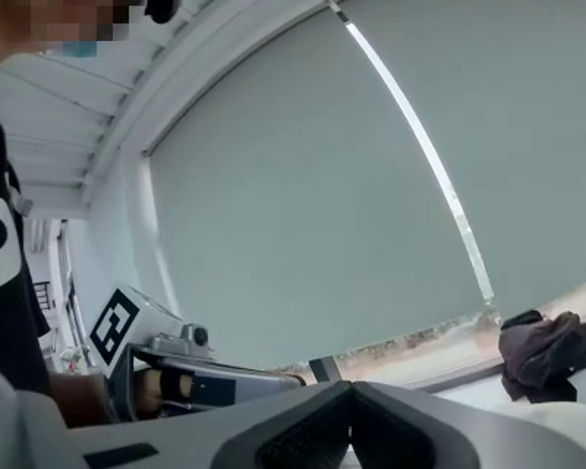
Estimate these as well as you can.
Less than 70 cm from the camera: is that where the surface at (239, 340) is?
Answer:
no
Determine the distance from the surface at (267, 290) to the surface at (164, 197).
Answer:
111.9 cm
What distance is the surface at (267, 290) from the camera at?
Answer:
108.3 cm
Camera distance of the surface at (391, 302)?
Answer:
77.5 cm
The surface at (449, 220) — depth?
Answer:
69.0 cm
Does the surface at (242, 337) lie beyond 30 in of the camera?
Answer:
yes
